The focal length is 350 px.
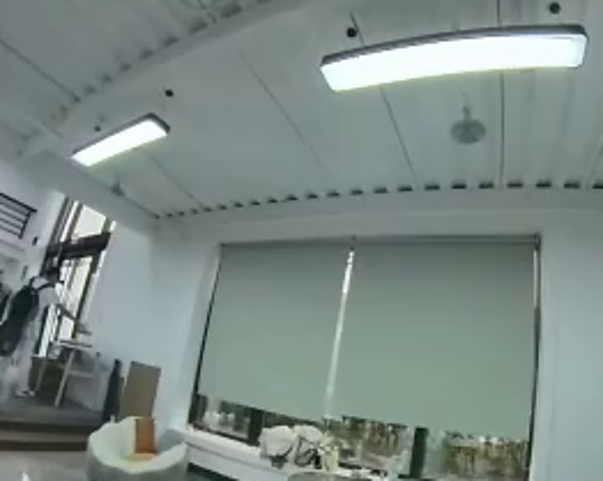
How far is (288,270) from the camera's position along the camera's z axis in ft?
12.41

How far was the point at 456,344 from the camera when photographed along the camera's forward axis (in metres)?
2.61

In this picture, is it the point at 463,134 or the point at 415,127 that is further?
the point at 415,127

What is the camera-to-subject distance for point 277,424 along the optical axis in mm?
3140

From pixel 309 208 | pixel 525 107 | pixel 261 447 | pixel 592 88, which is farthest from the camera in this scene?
pixel 309 208

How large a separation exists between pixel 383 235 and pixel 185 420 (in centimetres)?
299.5

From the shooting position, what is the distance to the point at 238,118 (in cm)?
269.7

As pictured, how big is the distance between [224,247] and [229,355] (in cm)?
135.9

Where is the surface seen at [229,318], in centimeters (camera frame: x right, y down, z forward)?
(-84.1, 87.0, 392.9)

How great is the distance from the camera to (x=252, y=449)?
2.99 m

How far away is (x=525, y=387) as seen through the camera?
218.1cm

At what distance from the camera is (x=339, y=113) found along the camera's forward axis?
242.9cm

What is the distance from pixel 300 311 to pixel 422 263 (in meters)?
1.32

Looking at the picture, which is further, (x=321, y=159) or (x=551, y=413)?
(x=321, y=159)

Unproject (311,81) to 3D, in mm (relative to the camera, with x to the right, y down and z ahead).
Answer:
(44, -1016, 2216)

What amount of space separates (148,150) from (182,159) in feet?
1.10

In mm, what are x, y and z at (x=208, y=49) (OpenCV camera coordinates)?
(-543, -1083, 1942)

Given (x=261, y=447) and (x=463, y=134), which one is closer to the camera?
(x=463, y=134)

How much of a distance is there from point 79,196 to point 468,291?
427.1 centimetres

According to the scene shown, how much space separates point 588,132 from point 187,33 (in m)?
2.59

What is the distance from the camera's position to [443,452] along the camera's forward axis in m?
2.30

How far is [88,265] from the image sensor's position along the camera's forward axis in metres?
5.41

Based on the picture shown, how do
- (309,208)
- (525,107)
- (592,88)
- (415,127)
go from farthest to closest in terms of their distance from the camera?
(309,208) → (415,127) → (525,107) → (592,88)
